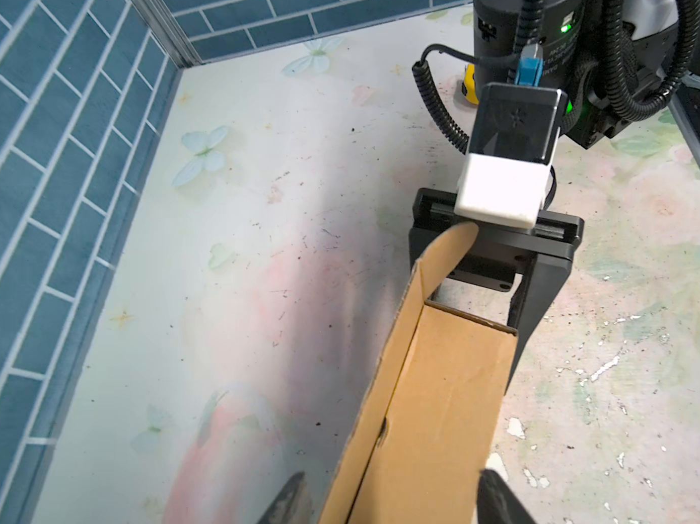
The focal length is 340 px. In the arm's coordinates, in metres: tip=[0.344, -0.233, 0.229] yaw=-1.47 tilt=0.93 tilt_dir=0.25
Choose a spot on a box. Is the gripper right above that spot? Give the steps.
Box: pixel (399, 506)
Spot straight below the gripper: (414, 479)
Error right in the picture ≈ -0.007 m
Error up in the picture ≈ -0.009 m
Picture right, in the arm's axes = (cos(yaw), sin(yaw)) = (cos(-1.47), sin(-1.47)) = (0.101, -0.995)
Picture up, in the arm's axes = (-sin(yaw), cos(yaw)) = (0.995, 0.101)
Move = error right × picture right + error up × picture up = -0.007 × (0.101, -0.995) + (-0.009) × (0.995, 0.101) = (-0.010, 0.006) m
New position = tip + move = (0.344, -0.233) + (-0.010, 0.006) = (0.334, -0.227) m
Distance to move = √((-0.010)² + 0.006²) = 0.012 m
Lined up (within 0.02 m)? 0.012 < 0.02, so yes
